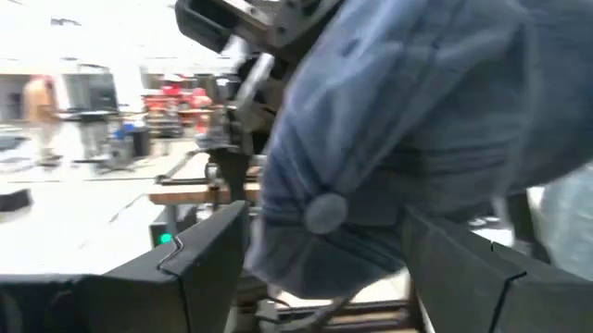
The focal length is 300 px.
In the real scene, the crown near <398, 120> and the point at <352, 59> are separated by 0.027 meters, point to point.
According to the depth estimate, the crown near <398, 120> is 0.106 meters from the camera.
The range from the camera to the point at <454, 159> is 0.118 meters.
